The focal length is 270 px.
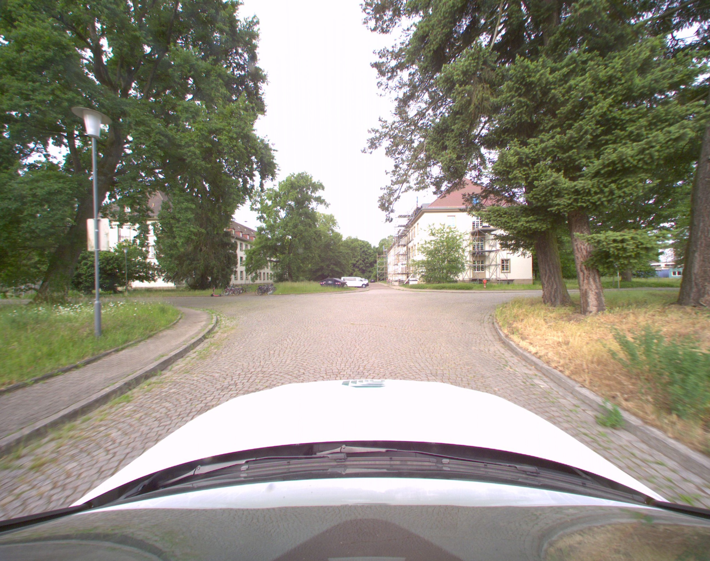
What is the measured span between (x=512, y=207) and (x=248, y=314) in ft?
39.0

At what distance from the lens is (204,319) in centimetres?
1119

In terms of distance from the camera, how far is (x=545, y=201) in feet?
22.9

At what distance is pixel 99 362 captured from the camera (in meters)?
5.19

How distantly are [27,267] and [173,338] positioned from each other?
18.1 metres

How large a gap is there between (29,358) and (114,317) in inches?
129

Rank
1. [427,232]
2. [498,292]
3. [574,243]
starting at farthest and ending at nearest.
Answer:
1. [427,232]
2. [498,292]
3. [574,243]

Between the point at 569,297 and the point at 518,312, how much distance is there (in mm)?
2918

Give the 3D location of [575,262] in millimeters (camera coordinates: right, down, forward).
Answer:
(6000, -467, 7398)

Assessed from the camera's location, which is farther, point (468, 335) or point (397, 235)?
point (397, 235)

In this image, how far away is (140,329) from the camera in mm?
7523

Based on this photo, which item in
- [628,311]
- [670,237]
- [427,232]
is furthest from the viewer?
[427,232]

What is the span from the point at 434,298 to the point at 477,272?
26.0m

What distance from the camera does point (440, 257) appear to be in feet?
118

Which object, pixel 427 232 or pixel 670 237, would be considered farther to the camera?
pixel 427 232

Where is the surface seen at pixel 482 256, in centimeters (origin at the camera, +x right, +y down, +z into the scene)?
(1919, -347, 4153)

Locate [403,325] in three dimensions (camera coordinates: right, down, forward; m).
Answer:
(1.37, 1.46, 8.44)

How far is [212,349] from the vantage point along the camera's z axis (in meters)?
6.31

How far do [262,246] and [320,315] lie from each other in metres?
40.6

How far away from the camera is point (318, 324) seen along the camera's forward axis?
8.96m

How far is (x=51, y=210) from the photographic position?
38.1ft

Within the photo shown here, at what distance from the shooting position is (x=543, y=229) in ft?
24.8

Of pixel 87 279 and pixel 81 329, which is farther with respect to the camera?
pixel 87 279
